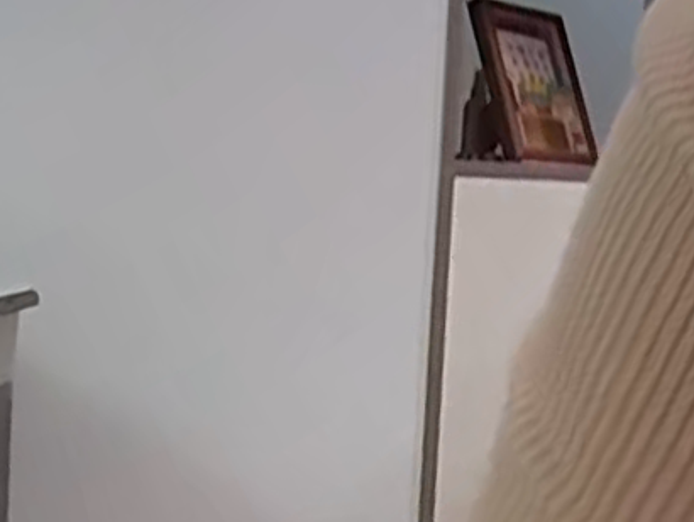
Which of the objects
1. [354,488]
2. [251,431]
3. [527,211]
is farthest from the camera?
[354,488]

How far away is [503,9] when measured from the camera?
136.4 centimetres

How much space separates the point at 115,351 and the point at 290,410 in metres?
0.359

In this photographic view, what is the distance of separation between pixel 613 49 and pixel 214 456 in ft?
2.578

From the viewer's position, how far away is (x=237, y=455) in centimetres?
150.3

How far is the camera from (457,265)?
4.087 feet

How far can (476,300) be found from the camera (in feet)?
4.183

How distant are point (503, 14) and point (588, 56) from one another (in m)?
0.146

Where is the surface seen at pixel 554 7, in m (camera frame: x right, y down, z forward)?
(0.276, -0.337, 1.418)

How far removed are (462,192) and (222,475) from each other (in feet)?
1.847

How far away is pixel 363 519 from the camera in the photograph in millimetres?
1679

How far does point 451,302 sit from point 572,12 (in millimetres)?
454

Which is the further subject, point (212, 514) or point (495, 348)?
point (212, 514)

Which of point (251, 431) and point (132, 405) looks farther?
point (251, 431)

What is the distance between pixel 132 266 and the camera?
3.800 ft

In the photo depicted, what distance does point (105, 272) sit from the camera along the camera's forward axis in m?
1.127

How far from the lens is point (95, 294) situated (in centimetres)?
112.9

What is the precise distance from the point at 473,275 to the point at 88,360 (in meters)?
0.465

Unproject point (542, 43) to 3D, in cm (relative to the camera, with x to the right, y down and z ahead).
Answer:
(25.5, -28.5, 139.2)

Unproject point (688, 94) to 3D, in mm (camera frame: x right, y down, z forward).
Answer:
(69, -34, 218)

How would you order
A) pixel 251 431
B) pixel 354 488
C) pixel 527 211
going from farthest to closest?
pixel 354 488 > pixel 251 431 > pixel 527 211

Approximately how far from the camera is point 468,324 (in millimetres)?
1273
